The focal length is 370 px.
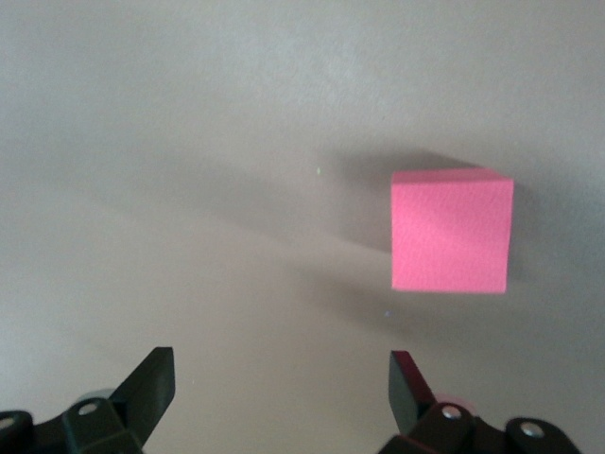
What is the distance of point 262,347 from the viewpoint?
1.026ft

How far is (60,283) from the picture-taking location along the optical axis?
0.352 m

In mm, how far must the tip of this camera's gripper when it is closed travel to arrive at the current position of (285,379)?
165

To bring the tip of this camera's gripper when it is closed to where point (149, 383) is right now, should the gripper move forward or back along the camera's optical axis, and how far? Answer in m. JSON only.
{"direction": "back", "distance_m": 0.037}

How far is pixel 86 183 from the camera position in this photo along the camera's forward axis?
0.313m

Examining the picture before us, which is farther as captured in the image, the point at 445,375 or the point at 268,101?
the point at 445,375

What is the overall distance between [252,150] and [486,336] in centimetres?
21.6

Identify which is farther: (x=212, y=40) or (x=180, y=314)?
(x=180, y=314)

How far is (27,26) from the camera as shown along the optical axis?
28.7 cm

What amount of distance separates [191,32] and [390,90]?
0.480 feet

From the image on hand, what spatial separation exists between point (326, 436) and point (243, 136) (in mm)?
263

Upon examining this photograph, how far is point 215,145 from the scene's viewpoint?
0.902 feet

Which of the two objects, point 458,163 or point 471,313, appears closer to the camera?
point 458,163

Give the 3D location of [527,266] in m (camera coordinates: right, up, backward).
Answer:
(0.148, -0.023, -0.242)

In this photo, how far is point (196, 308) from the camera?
0.319 meters

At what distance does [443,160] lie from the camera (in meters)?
0.239

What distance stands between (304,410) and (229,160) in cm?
22.2

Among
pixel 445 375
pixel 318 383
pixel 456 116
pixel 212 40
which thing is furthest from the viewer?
pixel 318 383

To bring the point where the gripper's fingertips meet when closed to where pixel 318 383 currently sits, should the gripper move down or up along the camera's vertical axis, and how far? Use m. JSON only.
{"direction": "down", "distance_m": 0.066}

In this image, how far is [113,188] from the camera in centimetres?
30.8

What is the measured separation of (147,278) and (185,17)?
0.694 feet

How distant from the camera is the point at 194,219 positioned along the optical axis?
29.6 centimetres

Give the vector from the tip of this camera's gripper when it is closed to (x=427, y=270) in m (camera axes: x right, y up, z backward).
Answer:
(0.078, 0.040, -0.037)

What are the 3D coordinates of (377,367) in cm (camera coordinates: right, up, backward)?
(5.7, -10.8, -29.0)

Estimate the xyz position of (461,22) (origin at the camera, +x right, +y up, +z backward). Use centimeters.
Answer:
(9.3, 12.4, -21.6)

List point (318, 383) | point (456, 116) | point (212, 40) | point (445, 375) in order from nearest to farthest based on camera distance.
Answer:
1. point (456, 116)
2. point (212, 40)
3. point (445, 375)
4. point (318, 383)

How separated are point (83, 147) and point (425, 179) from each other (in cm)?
27.5
